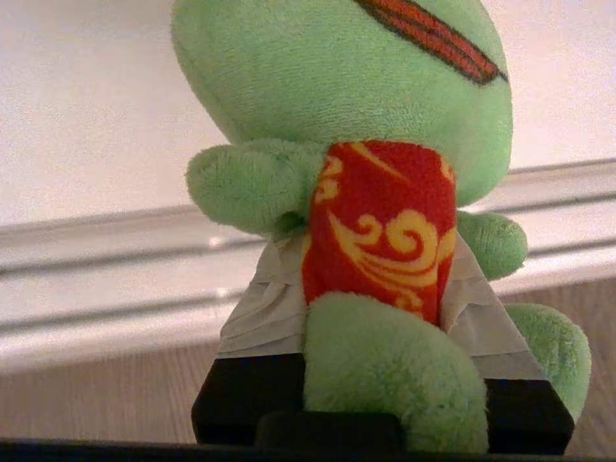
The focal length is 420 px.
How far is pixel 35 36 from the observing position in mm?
280

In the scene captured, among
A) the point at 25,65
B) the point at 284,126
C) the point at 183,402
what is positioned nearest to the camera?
the point at 284,126

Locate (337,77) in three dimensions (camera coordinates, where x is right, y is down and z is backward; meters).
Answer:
(0.007, -0.034, -0.092)

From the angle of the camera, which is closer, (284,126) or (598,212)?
(284,126)

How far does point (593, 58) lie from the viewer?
336 millimetres

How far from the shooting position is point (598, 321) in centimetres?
42.5

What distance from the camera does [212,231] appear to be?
30.1 cm

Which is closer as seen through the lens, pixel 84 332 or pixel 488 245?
pixel 488 245

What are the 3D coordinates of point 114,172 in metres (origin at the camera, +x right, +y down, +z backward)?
(-0.133, -0.040, -0.291)

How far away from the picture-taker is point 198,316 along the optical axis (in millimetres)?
313

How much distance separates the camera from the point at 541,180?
13.41 inches

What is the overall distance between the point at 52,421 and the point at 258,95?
0.397 metres

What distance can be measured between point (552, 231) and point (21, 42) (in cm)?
42.1

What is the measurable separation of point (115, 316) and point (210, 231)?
93mm

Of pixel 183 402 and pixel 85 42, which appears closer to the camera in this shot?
pixel 85 42

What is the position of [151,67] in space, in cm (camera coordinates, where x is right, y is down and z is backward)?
(-10.7, -11.2, -29.1)

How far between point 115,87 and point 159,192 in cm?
7.6

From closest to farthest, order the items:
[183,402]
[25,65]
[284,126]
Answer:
1. [284,126]
2. [25,65]
3. [183,402]

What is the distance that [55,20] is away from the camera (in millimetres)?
281

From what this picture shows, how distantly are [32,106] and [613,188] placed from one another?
17.95 inches

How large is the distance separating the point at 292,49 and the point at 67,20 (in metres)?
0.266

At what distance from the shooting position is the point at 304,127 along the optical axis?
9.6 centimetres

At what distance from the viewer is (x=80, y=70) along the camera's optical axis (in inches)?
11.21
